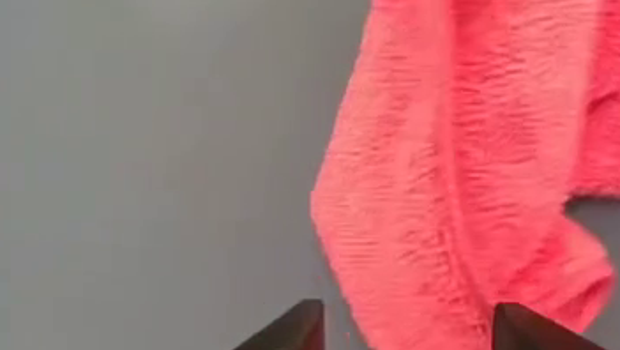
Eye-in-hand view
[INFO] farther one between pixel (444, 165) and pixel (179, 76): pixel (179, 76)
[INFO] measured depth of pixel (405, 294): 16.2 cm
[INFO] dist pixel (182, 303) to pixel (41, 87): 16.9 cm
[INFO] range to pixel (41, 87): 32.4 cm
